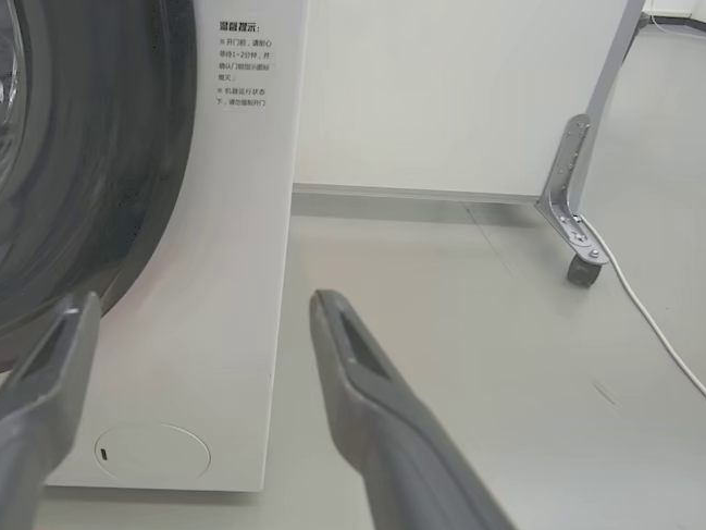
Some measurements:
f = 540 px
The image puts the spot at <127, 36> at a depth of 280 mm.
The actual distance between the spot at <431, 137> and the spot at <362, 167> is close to 130 mm.
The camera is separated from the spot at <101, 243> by 334 mm.
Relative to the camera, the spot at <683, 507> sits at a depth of 672 mm.
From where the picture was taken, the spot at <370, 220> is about 1207 mm away.
